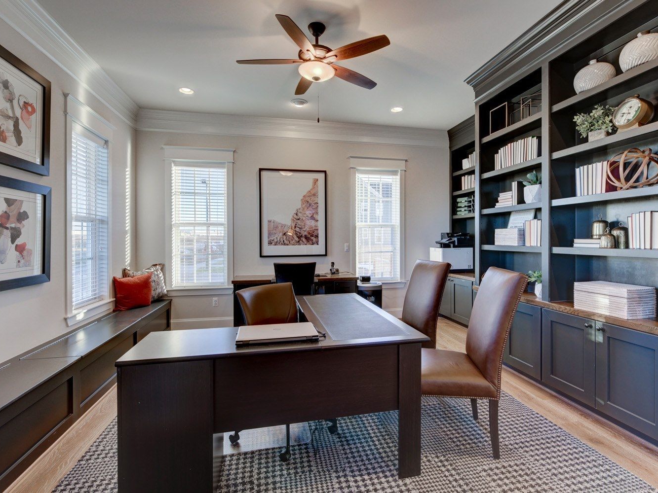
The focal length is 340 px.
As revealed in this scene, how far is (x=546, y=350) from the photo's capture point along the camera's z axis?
8.53ft

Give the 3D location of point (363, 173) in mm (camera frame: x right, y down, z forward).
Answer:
(527, -1106, 5056)

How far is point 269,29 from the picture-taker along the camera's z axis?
266 centimetres

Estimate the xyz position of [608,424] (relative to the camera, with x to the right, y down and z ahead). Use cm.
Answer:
(185, 118, 216)

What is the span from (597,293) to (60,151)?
419 cm

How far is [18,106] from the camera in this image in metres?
2.31

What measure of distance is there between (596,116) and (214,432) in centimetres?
311

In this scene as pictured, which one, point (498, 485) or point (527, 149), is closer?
point (498, 485)

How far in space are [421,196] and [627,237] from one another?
10.4 feet

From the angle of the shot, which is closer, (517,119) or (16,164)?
(16,164)

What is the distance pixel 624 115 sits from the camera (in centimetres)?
215

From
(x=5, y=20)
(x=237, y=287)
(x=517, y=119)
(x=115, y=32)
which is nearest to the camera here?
(x=5, y=20)

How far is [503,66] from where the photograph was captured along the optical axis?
3034 millimetres

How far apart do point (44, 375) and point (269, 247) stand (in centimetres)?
296

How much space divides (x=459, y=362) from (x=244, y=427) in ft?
4.28

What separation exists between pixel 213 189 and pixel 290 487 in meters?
3.81

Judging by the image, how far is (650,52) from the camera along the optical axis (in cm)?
198

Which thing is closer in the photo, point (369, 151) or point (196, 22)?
point (196, 22)

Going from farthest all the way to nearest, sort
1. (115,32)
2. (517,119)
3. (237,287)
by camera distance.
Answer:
(237,287) → (517,119) → (115,32)

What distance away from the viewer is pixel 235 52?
3.01 meters

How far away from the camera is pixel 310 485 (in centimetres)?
169

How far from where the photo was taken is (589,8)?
2.21 m

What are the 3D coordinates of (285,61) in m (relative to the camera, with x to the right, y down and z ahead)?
(-0.33, -1.39, 2.53)
